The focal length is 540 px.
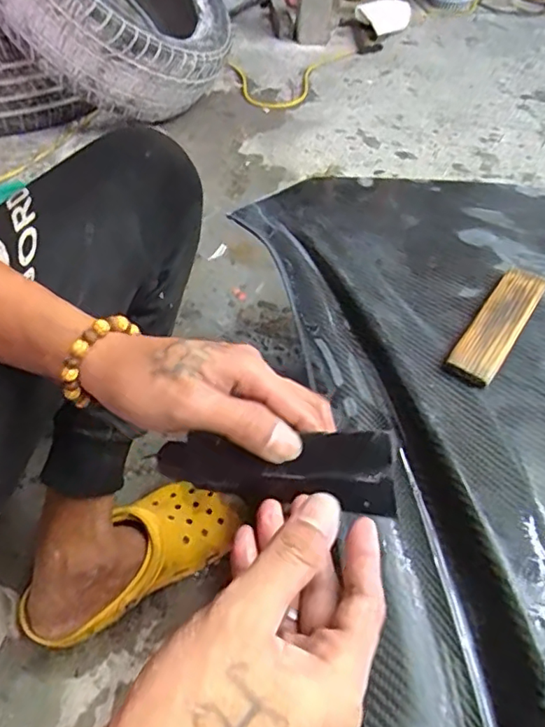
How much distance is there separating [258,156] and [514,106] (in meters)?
0.831

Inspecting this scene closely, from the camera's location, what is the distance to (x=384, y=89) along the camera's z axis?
5.267 ft

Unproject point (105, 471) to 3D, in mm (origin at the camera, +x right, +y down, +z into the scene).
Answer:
(-158, 101, 512)

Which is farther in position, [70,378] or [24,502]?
[24,502]

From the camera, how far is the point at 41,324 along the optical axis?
0.311 metres

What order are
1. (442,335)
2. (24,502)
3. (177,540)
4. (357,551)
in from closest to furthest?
(357,551), (442,335), (177,540), (24,502)

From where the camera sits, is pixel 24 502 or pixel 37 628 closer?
pixel 37 628

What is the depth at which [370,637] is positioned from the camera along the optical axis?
229mm

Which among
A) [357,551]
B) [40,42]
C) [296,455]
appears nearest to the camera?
[357,551]

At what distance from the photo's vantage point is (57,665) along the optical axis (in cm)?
59.1

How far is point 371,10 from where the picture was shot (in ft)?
6.947

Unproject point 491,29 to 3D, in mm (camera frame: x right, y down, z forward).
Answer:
(915, -1396, 2214)

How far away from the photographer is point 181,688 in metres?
0.185

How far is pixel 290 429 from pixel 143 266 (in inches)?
8.45

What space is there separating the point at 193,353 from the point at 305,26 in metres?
1.953

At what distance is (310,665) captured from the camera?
210 millimetres

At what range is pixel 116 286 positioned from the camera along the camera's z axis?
1.387 ft

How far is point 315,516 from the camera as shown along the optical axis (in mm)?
236

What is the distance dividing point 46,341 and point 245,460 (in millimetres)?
135

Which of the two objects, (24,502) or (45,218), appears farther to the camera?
(24,502)

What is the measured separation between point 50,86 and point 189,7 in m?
0.458

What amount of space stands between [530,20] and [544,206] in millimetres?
1902

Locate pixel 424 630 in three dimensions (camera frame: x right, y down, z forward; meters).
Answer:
(0.088, 0.155, 0.337)
